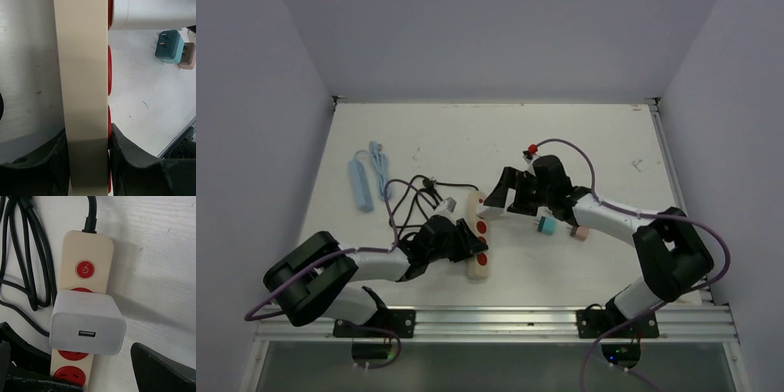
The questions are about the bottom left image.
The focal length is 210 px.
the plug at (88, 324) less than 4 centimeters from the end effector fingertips yes
